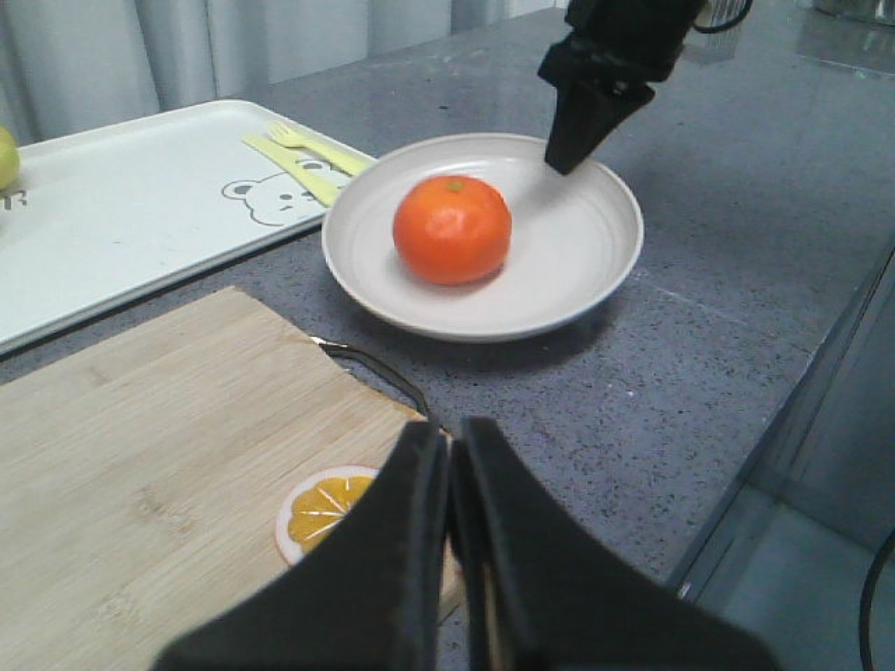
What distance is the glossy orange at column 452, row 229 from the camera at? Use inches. Somewhere near 15.3 inches.
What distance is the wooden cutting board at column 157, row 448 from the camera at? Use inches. Somewhere near 12.6 inches.
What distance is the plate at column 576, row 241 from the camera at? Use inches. Somewhere near 17.8 inches.
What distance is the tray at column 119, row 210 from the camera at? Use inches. Somewhere near 20.8 inches.
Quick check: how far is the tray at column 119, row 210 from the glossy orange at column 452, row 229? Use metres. My estimate is 0.292 metres.
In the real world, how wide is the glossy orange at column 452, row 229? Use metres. Probably around 0.070 metres.
